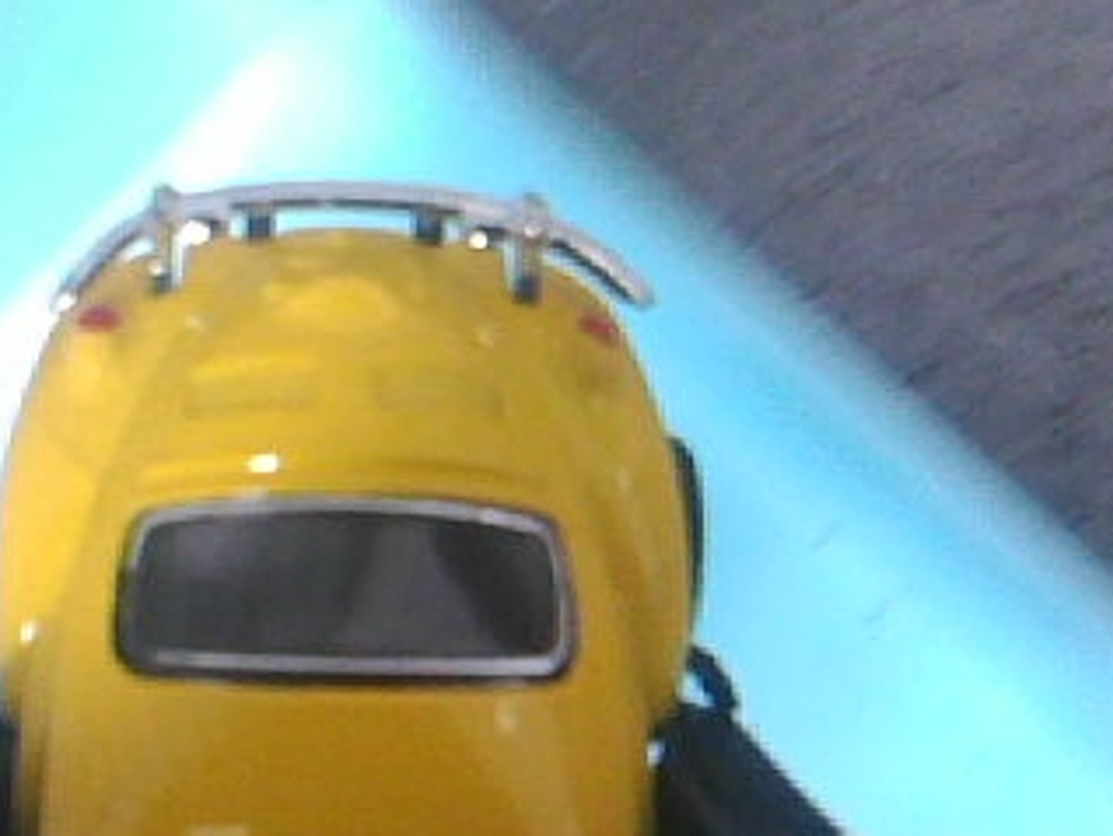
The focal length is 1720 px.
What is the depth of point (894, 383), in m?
0.279
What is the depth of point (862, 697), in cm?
27.0
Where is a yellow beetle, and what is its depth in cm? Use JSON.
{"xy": [344, 589], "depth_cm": 9.5}
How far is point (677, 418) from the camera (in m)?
0.285
